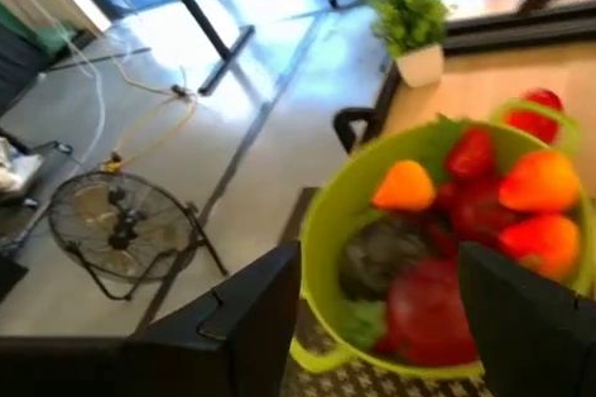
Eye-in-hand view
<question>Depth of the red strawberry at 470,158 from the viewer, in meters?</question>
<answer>About 0.235 meters.</answer>
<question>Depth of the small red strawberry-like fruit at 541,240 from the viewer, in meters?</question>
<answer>About 0.192 meters.</answer>
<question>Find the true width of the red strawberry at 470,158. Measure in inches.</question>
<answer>Around 0.9 inches across.</answer>
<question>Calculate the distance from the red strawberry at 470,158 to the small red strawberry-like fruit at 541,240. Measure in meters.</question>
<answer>Close to 0.064 meters.</answer>
